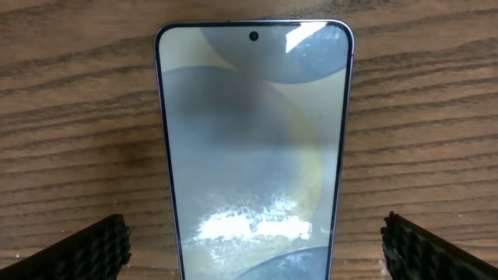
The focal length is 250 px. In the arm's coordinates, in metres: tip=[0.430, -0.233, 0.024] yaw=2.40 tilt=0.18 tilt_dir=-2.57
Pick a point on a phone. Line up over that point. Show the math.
Phone: pixel (254, 74)
Going straight down, the gripper lands at: (245, 199)
Error right in the image ≈ 0.004 m
Error up in the image ≈ 0.056 m
Image right, in the arm's axes = (cos(yaw), sin(yaw)) = (cos(2.40), sin(2.40)) = (-0.737, 0.675)
Image up, in the arm's axes = (-sin(yaw), cos(yaw)) = (-0.675, -0.737)
Move = error right · image right + error up · image up = 0.004 · (-0.737, 0.675) + 0.056 · (-0.675, -0.737) = (-0.041, -0.039) m
New position = tip + move = (0.430, -0.233) + (-0.041, -0.039) = (0.389, -0.272) m
Length of the move = √((-0.041)² + (-0.039)²) = 0.057 m
Lined up before the move (within 0.02 m)? 0.057 ≥ 0.02, so no
